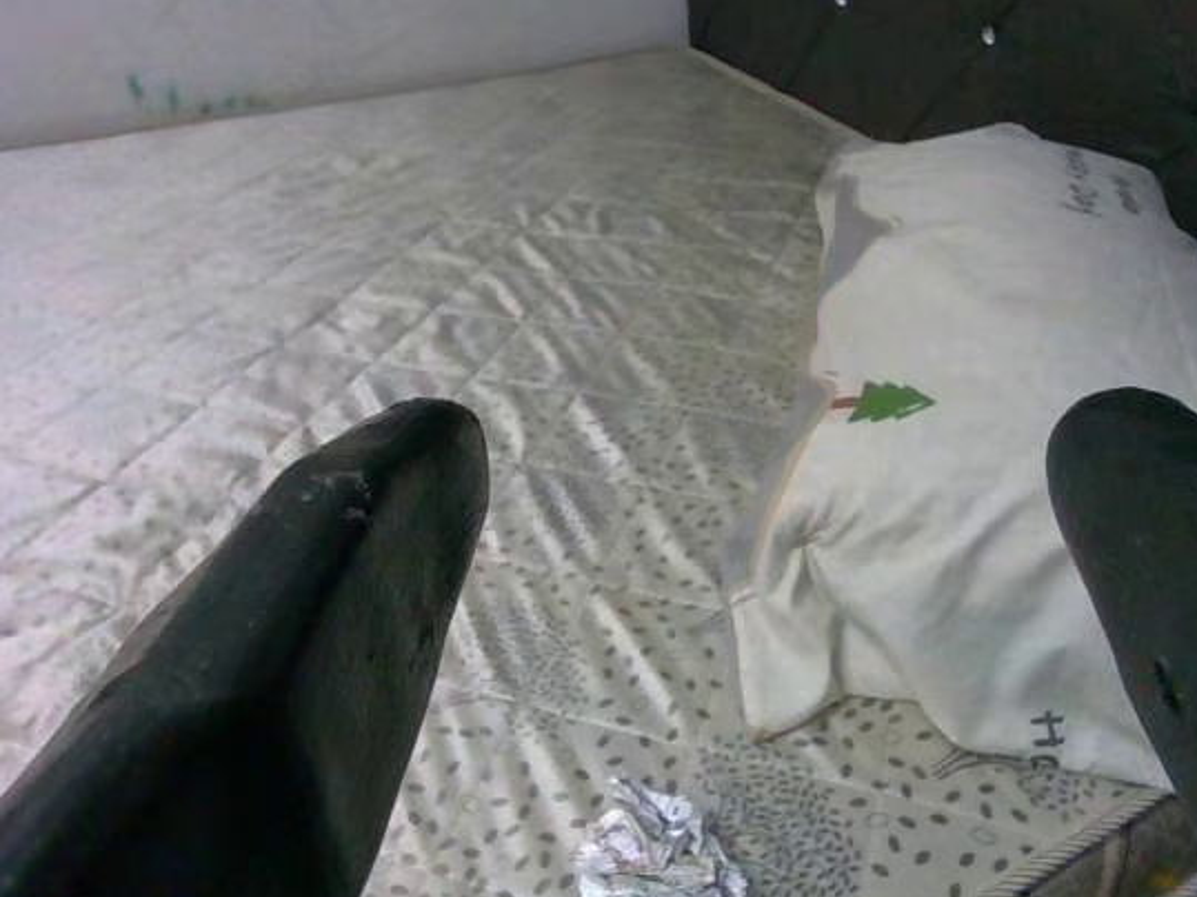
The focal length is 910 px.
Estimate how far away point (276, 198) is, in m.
1.069
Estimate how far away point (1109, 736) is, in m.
0.479
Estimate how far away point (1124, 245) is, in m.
0.631
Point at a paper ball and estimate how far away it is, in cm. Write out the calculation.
Position in the image: (658, 858)
Edge pixels: (578, 851), (722, 851)
Size in the image = 722 - 578 = 144 px
Actual size ≈ 7.2 cm
Distance = focal length × actual size / size in the image = 910 × 7.2 / 144 = 45.5 cm
